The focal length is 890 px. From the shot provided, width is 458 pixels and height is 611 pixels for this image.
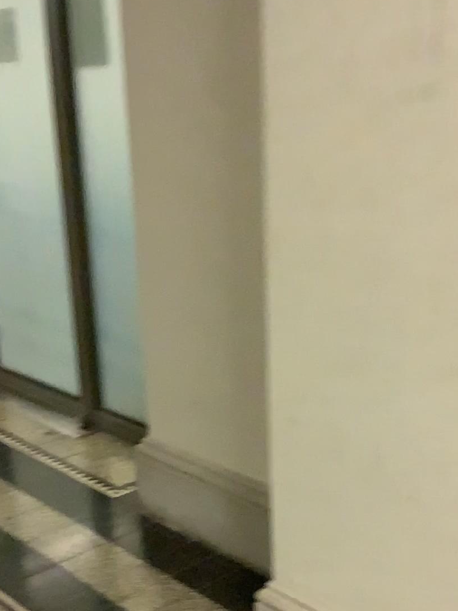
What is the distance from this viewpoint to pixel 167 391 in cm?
289

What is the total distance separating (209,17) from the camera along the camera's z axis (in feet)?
8.17

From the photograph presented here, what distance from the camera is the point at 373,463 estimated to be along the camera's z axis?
178 cm

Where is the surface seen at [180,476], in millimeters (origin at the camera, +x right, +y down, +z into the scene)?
(-160, 558, 2893)

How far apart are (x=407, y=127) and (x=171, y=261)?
1.29 m

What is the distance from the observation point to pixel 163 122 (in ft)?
8.74

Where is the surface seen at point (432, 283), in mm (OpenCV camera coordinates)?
(363, -40, 1599)

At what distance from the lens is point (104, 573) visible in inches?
106

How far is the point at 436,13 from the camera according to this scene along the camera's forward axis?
4.92ft

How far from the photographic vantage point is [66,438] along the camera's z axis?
375 centimetres

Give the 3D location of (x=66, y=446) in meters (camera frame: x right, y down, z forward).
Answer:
(-0.67, 0.58, 3.66)

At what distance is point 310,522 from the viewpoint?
196 cm

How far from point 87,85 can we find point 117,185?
401mm

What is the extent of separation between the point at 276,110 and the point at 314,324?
0.43m

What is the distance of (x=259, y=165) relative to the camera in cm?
191
